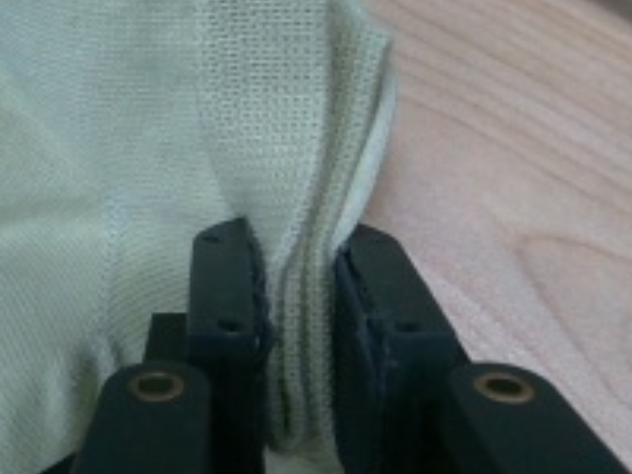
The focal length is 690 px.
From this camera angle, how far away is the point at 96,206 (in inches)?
3.72

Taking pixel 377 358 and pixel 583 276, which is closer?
pixel 377 358

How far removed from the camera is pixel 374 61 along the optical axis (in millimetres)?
87

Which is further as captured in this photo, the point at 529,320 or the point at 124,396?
the point at 529,320

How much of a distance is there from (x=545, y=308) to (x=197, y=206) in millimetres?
59

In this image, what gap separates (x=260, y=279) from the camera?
0.082m

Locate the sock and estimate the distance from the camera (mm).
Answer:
[39,140], 95 mm

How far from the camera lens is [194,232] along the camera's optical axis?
0.307 feet

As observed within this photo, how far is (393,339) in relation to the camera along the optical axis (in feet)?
0.229

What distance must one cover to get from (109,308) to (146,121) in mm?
26

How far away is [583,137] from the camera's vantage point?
0.400ft

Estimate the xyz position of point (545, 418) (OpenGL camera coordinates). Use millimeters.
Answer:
(20, -16, -64)

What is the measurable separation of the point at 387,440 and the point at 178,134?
0.151 ft

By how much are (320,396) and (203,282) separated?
0.078 ft

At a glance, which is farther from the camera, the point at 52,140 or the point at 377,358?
the point at 52,140

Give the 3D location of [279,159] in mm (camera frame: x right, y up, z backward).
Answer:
(-5, 9, -83)

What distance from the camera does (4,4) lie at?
92 mm

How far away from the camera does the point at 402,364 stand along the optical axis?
0.070m
